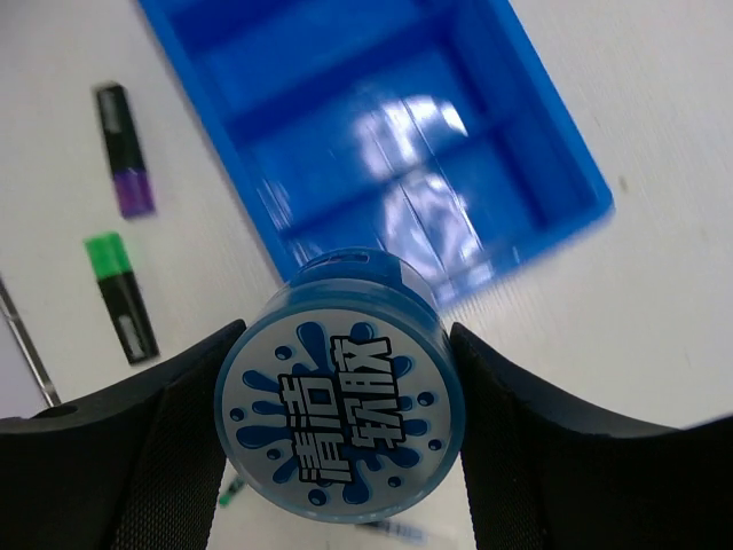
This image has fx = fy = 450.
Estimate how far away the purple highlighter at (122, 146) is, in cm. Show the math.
True size ≈ 10.7 cm
Opposite edges: (107, 84), (139, 215)
Size in the image = sqrt((139 - 107)^2 + (215 - 84)^2) = 135 px
Distance = focal length * true size / size in the image = 450 * 10.7 / 135 = 35.7 cm
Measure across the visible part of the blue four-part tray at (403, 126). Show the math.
True size ≈ 19.6 cm
Opposite edges: (233, 184), (524, 32)
Size in the image = sqrt((524 - 233)^2 + (184 - 32)^2) = 328 px
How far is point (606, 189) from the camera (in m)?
0.266
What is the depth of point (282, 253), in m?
0.271
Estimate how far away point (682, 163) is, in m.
0.345
